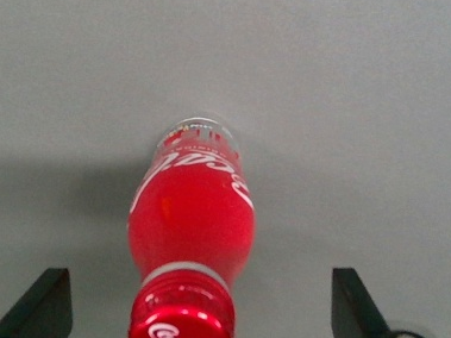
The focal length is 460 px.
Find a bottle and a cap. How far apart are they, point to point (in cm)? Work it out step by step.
Bottle: at (190, 214), depth ≈ 15.3 cm
Cap: at (183, 310), depth ≈ 10.4 cm
Gap in the image plane ≈ 1.2 cm
Depth gap = 15.3 − 10.4 = 4.9 cm
Straight-line distance = √(gap in the image plane² + depth gap²) = √(1.2² + 4.9²) = 5.0 cm
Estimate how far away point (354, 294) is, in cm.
11.9
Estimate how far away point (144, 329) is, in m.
0.104
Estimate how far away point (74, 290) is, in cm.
30.3
